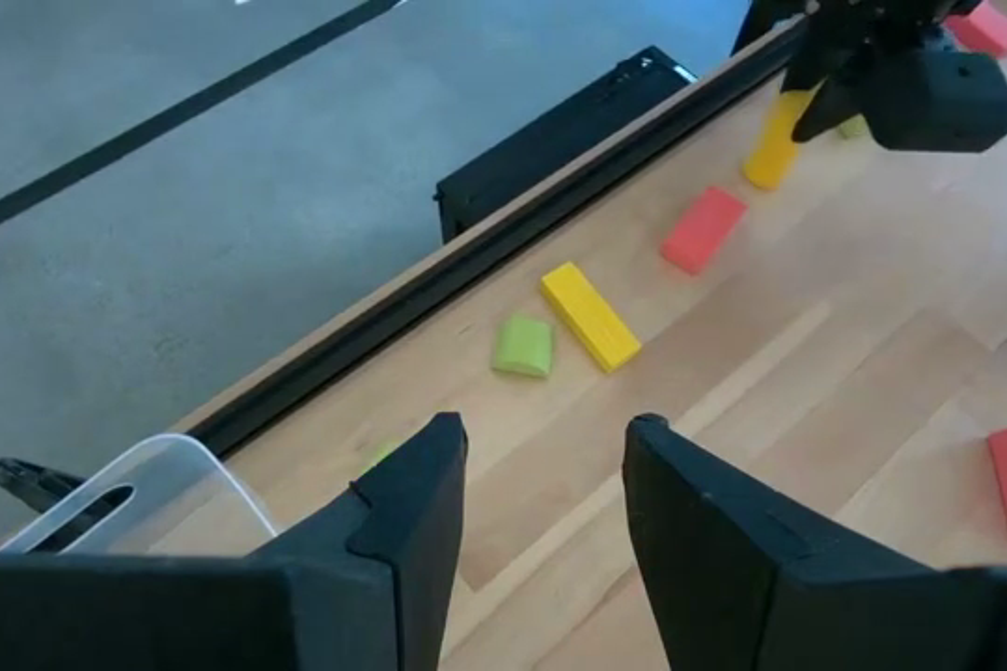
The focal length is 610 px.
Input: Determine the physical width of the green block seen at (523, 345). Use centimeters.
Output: 3.5 centimeters
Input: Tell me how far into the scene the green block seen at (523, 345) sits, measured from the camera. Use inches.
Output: 14.3 inches
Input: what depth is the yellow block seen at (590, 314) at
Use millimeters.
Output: 375 millimeters
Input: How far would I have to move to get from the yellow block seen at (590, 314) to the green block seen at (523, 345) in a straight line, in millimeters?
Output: 48 millimeters
